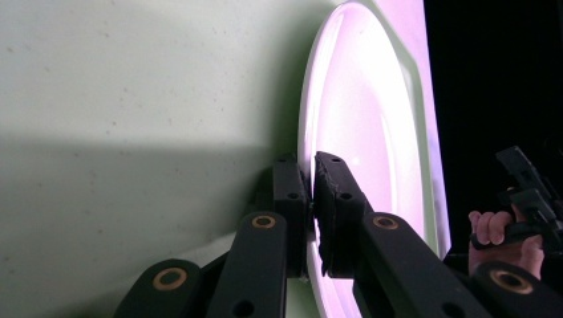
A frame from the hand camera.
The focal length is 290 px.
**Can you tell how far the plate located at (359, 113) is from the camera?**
About 195mm

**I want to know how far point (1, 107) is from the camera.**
About 53mm

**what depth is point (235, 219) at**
About 101mm

